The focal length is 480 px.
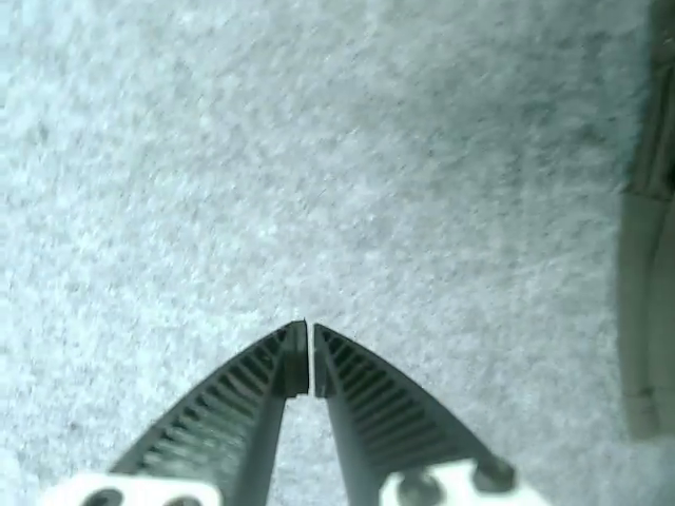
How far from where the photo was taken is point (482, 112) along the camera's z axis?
0.196 metres

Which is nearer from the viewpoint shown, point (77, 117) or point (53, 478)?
point (77, 117)

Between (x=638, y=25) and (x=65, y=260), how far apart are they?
27.9cm

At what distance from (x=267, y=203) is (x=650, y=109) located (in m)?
0.161

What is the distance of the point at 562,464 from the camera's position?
0.706 ft

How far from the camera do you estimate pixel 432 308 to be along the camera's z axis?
216mm

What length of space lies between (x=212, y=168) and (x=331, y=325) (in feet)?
0.305

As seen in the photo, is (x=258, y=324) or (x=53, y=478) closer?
(x=258, y=324)

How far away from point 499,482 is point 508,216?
145 mm

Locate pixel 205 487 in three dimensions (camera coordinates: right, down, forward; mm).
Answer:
(-20, 37, 75)

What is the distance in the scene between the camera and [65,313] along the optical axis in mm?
256

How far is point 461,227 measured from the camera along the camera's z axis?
20.6cm

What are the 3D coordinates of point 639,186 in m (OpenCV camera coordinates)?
(0.121, -0.027, 0.190)

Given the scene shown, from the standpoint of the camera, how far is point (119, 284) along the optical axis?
9.68 inches

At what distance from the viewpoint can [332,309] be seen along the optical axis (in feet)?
0.740

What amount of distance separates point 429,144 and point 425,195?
21 mm

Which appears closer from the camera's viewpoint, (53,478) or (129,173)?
(129,173)

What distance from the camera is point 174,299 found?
24.1 cm

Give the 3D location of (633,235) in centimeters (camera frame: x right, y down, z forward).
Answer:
(12.1, -0.8, 19.4)

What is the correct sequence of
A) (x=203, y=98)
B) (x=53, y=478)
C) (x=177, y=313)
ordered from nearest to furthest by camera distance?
(x=203, y=98)
(x=177, y=313)
(x=53, y=478)

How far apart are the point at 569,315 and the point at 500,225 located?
0.161 ft

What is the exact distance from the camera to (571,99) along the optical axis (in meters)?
0.188

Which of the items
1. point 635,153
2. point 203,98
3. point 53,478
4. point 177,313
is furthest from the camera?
point 53,478
